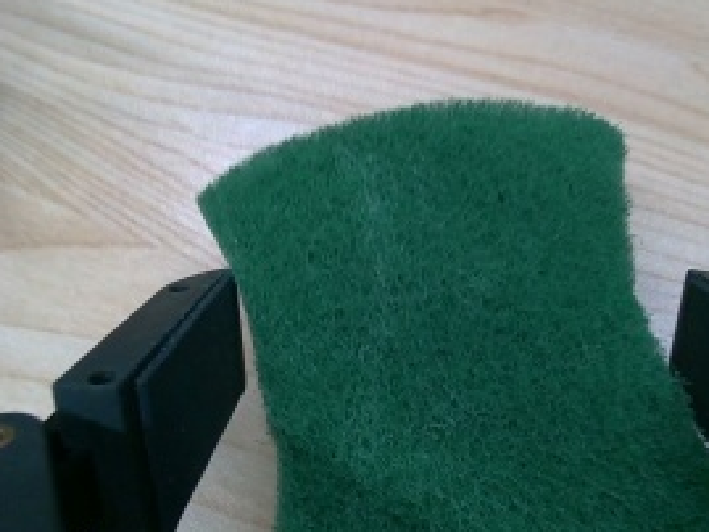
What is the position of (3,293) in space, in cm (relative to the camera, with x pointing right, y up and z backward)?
(-7.6, -0.6, -13.2)

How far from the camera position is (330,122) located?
0.464ft

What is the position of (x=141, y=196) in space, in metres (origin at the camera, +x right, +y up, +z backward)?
(-0.049, 0.016, -0.138)

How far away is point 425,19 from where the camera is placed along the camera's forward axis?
0.152 metres

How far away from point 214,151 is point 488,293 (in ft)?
0.270

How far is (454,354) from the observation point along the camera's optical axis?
0.083 meters

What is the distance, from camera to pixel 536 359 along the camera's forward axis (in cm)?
7.5

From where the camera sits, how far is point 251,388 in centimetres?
10.4

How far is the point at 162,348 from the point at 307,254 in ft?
0.100

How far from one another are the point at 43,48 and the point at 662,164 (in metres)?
0.160

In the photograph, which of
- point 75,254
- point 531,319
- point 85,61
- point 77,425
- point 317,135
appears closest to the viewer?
point 77,425

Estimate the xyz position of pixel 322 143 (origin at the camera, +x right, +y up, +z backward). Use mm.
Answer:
(-5, 22, -106)

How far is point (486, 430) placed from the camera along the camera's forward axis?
7.0 cm

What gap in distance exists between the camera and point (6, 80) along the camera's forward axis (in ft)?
0.516

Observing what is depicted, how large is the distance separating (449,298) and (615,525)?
3.9 cm

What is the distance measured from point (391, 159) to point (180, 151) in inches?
2.53

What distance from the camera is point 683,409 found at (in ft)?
0.227

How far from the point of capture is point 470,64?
14.5 centimetres

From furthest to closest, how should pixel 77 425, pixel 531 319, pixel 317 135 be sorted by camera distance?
pixel 317 135 → pixel 531 319 → pixel 77 425

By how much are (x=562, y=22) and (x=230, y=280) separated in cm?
11.4

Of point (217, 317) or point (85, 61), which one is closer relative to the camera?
point (217, 317)

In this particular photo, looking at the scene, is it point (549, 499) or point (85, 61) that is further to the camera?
point (85, 61)

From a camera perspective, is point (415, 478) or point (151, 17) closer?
point (415, 478)
